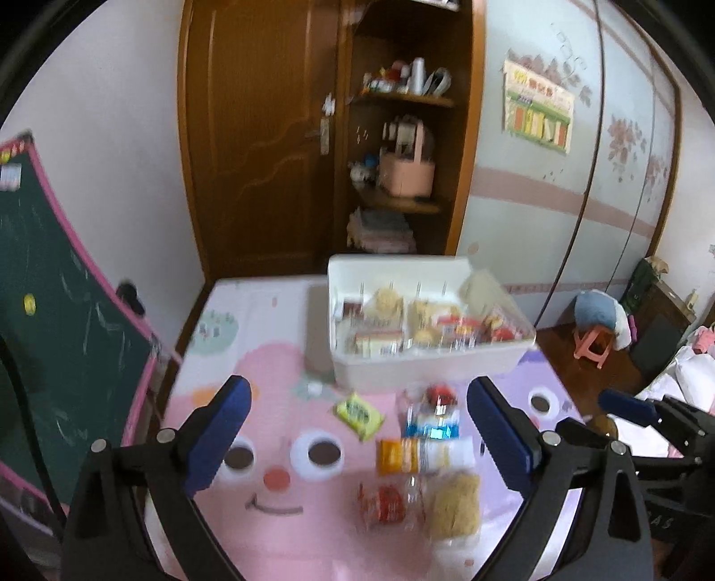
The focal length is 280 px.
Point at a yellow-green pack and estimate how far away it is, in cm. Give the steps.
Location: (359, 413)
Edge pixels: (348, 427), (371, 404)
Span in pixels = √((371 − 348)² + (427 − 404)²) = 33 px
Real span ≈ 4.3 cm
Distance = focal length × real span / span in pixels = 280 × 4.3 / 33 = 36.5 cm
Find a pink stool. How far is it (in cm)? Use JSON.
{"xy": [583, 340], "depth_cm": 124.6}
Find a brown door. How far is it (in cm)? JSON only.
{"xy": [259, 134], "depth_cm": 117.2}
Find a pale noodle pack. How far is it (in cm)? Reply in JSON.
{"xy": [453, 507], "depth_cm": 22.7}
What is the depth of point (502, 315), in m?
0.436
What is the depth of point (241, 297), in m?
0.556
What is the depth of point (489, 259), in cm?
108.9
